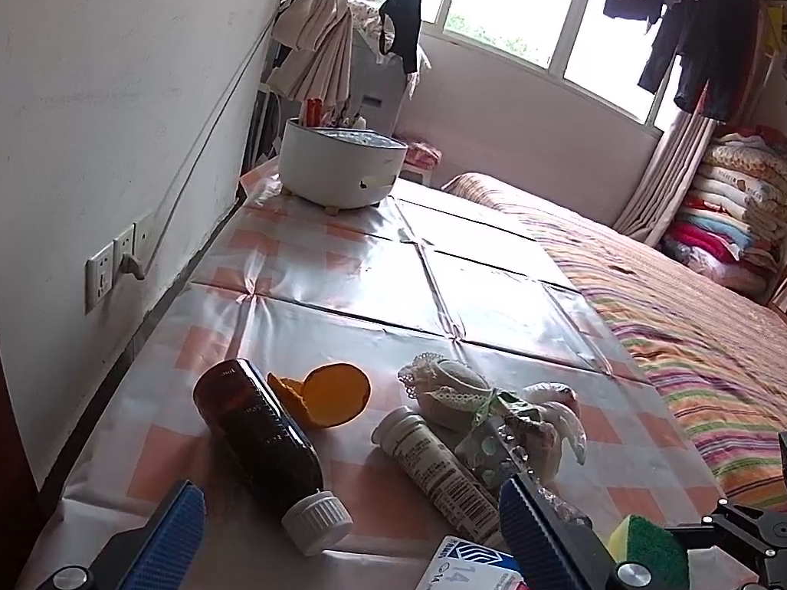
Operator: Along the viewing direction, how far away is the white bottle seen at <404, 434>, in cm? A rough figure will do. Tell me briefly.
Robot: Somewhere near 29cm.
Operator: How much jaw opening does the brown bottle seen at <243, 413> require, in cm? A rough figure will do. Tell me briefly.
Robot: roughly 4cm
